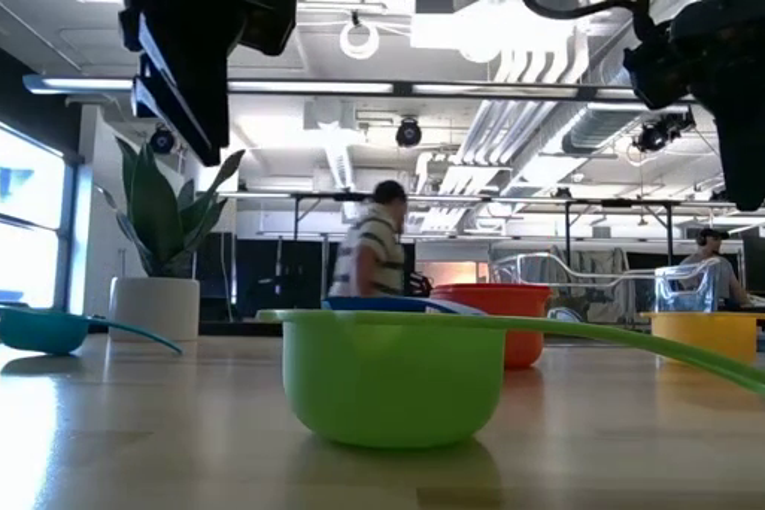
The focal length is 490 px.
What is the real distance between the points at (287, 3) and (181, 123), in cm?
10.8
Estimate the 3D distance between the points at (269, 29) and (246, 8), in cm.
2.3
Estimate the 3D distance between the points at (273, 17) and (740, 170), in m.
0.32
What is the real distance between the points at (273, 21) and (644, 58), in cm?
26.3
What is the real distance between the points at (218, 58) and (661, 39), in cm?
29.5
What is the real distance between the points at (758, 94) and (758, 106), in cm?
0.8
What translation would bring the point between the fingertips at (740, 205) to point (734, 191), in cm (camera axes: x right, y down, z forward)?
-1.2, -0.7, -1.0
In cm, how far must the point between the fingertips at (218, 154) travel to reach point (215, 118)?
2.5
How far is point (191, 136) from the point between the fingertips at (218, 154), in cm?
2.5
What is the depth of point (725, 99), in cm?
30.9
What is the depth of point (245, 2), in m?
0.33
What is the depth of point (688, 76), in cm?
35.7
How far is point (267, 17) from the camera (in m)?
0.34
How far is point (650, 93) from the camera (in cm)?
37.4
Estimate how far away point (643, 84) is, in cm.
35.8
